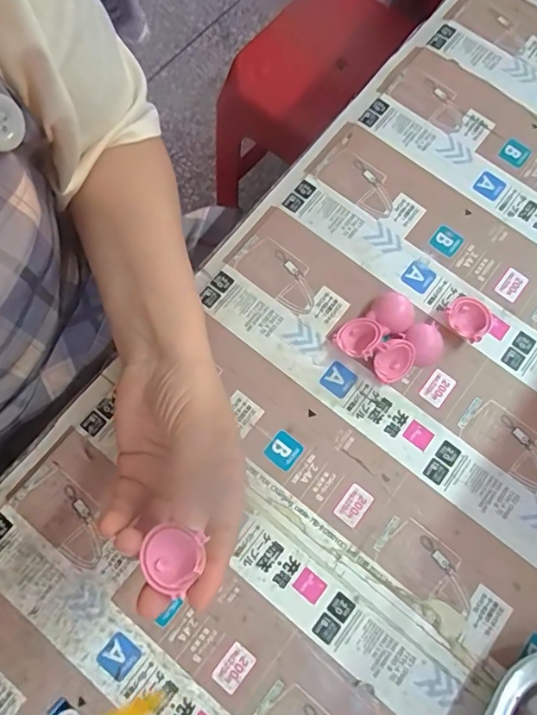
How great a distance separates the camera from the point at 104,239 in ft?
1.033

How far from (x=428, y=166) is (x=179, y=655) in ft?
1.225

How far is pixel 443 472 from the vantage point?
0.315 m

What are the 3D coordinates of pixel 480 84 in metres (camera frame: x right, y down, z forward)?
(0.169, -0.218, 0.387)

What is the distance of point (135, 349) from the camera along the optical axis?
0.289 metres

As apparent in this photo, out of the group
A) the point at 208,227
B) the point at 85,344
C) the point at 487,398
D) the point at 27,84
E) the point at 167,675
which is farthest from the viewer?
the point at 208,227

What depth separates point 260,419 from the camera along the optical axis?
12.70 inches

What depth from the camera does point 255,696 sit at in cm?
28.3

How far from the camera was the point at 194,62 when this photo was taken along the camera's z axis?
4.385 ft

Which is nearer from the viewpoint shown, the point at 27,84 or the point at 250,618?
the point at 27,84

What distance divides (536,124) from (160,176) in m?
0.291

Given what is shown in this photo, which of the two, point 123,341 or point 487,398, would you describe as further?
point 487,398

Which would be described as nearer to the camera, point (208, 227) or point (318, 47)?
point (208, 227)

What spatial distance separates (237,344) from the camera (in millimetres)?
335

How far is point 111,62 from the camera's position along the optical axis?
30.9 cm

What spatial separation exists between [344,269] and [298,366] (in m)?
0.079

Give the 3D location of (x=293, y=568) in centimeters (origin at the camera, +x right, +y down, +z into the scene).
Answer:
(1.5, 12.9, 30.0)

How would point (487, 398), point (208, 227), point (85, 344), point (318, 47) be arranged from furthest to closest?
point (318, 47) → point (208, 227) → point (85, 344) → point (487, 398)

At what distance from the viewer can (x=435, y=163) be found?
370mm

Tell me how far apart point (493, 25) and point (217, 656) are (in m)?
0.514

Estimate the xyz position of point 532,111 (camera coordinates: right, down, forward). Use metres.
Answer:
(0.207, -0.194, 0.380)

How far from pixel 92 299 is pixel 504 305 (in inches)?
12.21

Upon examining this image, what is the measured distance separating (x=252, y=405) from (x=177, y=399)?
0.268ft
